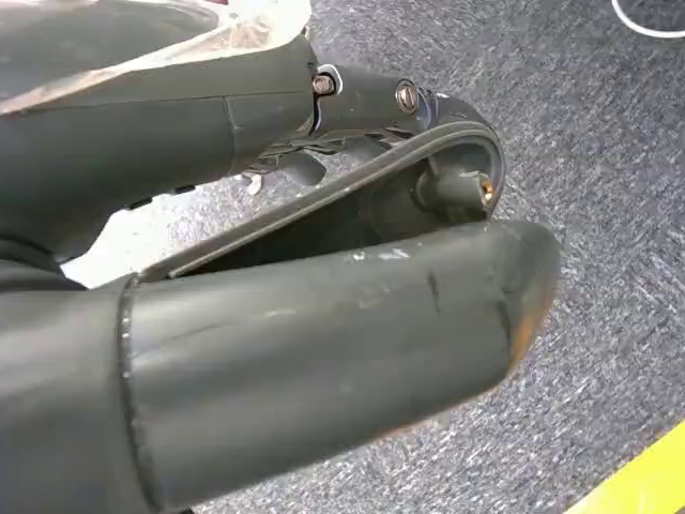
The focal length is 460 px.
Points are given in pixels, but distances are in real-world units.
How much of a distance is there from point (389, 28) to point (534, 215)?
532 millimetres

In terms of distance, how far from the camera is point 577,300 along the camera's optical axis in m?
0.558

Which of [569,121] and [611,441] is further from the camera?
[569,121]

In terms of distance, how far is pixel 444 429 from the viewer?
62.5 centimetres

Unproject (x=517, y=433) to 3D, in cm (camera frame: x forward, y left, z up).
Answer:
(56.0, -22.1, -22.3)

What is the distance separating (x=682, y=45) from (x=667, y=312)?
34.9 centimetres

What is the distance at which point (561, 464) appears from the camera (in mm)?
517

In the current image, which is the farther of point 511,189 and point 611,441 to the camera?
point 511,189

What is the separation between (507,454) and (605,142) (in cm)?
42.9

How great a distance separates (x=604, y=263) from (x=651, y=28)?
0.333 metres

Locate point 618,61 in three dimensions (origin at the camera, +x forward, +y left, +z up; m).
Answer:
(0.600, -0.381, 0.271)

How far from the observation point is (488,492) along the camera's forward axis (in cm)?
56.1

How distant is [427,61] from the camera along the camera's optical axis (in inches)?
32.73

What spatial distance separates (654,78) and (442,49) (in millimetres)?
367

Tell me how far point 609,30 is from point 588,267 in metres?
0.349

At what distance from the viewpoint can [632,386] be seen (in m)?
0.492

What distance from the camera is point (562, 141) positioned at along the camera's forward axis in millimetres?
625

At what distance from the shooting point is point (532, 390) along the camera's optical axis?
0.563 m

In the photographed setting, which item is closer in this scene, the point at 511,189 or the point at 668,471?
the point at 668,471

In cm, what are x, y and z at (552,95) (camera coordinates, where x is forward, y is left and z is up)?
(65.3, -31.2, 23.9)

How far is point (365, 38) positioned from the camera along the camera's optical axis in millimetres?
966
